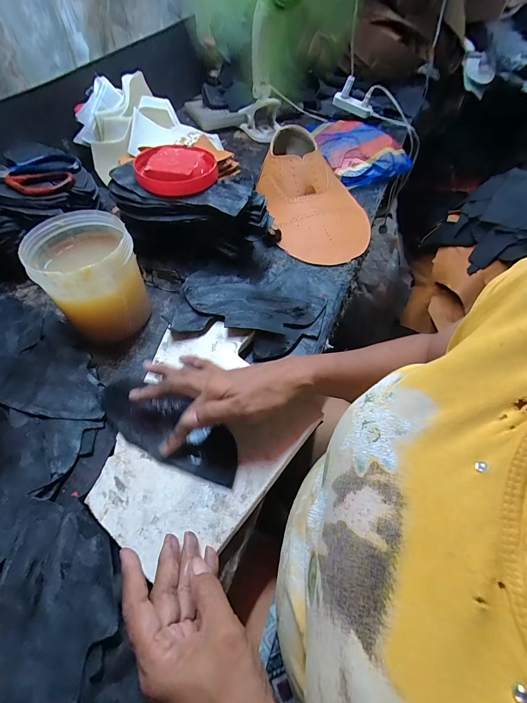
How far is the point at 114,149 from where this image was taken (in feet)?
2.25

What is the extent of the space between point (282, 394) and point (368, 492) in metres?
0.13

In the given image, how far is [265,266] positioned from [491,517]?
1.539 feet

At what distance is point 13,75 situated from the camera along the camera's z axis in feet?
1.93

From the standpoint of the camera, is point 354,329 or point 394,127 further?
point 354,329

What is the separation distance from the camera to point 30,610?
0.899ft

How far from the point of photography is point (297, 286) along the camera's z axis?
0.52 metres

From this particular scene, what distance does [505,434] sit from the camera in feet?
0.55

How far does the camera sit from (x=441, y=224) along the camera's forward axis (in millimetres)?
955

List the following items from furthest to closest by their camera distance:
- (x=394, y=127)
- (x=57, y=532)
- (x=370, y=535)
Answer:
(x=394, y=127) > (x=57, y=532) > (x=370, y=535)

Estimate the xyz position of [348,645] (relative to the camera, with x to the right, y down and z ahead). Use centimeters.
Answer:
(4.3, 14.7, 16.6)

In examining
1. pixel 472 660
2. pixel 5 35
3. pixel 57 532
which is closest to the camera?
pixel 472 660

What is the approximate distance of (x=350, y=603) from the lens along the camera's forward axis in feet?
0.58

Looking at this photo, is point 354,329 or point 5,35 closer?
point 5,35

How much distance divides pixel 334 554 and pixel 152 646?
4.95 inches

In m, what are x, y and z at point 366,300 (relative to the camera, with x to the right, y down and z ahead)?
(0.375, -0.185, 1.210)

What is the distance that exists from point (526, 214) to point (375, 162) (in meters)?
0.43

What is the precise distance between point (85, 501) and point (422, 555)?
301mm

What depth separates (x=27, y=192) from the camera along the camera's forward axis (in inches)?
19.14

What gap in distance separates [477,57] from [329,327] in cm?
121.9

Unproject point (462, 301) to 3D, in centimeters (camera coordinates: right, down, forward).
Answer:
(51.0, -12.9, 85.2)

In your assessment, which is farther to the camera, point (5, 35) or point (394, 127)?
point (394, 127)

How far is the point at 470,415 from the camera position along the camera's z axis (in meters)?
0.18
